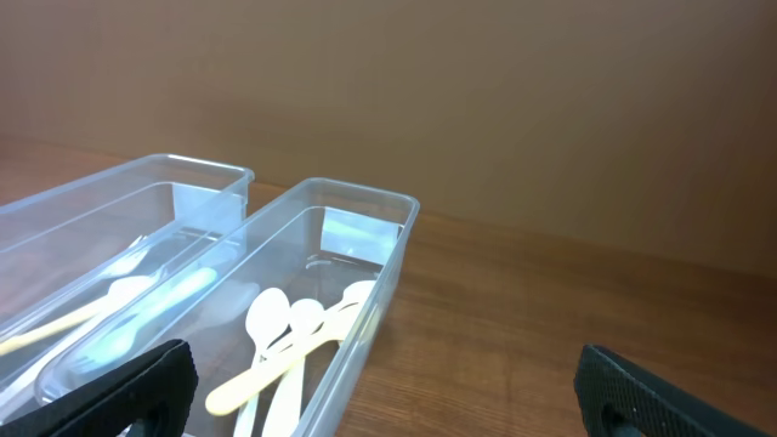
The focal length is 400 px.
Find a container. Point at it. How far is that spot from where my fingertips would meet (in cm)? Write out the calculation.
Where the fingertips would meet: at (383, 361), depth: about 9.5 cm
Container: at (168, 199), depth: about 46.2 cm
Forward = object depth - fingertip depth = 46.2 - 9.5 = 36.7 cm
Right of the fingertips: about -25.5 cm
Down from the fingertips: about -5.5 cm
Total distance = sqrt(forward^2 + right^2 + down^2) = sqrt(36.7^2 + (-25.5)^2 + (-5.5)^2) = 45.0 cm
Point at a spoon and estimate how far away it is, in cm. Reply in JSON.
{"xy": [306, 321], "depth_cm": 35.1}
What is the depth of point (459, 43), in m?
0.52
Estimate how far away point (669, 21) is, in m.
0.47
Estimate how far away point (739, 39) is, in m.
0.46
